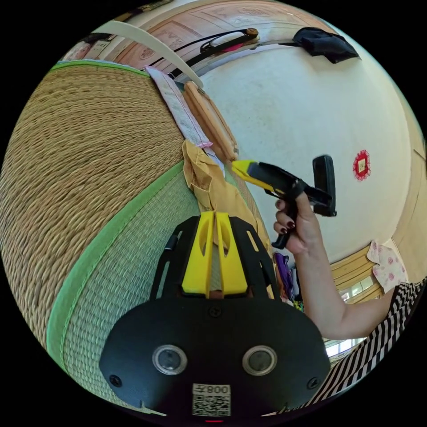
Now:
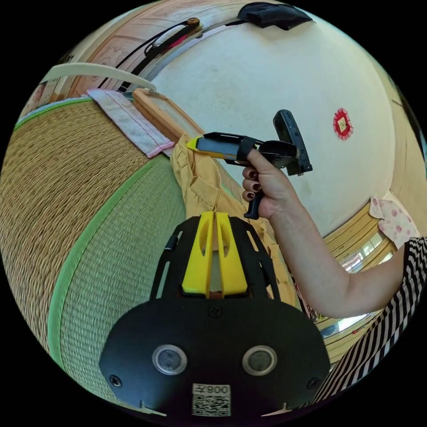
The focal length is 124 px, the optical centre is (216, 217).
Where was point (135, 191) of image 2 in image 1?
[181, 178]
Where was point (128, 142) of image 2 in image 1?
[177, 129]
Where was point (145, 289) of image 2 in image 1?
hidden
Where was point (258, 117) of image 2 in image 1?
[287, 141]
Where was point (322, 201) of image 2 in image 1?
[324, 233]
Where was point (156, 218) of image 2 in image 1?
[195, 208]
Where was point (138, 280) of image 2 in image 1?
hidden
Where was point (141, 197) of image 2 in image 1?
[185, 185]
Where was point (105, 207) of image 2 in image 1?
[156, 183]
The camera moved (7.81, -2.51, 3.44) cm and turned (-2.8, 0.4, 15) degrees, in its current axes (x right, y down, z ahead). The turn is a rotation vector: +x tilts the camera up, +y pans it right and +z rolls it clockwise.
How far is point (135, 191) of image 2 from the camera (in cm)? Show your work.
In image 1: (181, 178)
Lens distortion: too large to triangulate
Estimated depth ≈ 25.5 cm
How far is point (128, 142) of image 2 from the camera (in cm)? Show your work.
In image 1: (177, 129)
Lens distortion: too large to triangulate
Estimated depth ≈ 30.5 cm
